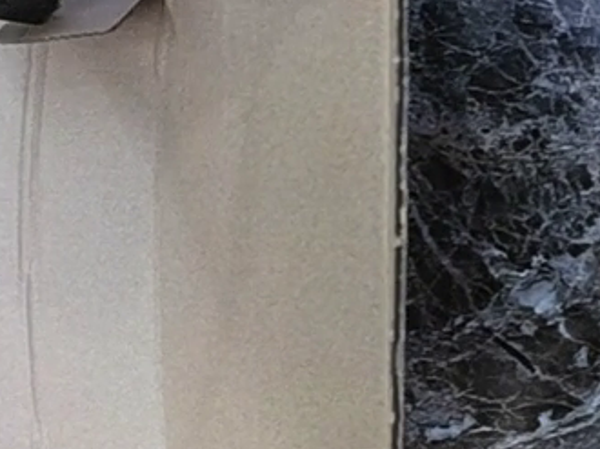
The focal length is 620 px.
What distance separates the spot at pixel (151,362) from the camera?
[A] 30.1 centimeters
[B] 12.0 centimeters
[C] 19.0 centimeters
[C] 19.0 centimeters
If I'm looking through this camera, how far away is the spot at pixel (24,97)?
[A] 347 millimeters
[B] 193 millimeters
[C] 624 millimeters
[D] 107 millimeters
[B] 193 millimeters
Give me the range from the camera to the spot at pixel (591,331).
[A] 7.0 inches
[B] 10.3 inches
[A] 7.0 inches
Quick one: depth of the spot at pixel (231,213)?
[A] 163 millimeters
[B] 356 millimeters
[A] 163 millimeters
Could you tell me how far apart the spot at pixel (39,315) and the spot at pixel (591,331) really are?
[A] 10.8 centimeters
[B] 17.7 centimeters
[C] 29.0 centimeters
[B] 17.7 centimeters
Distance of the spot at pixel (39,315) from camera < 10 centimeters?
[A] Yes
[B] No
[B] No
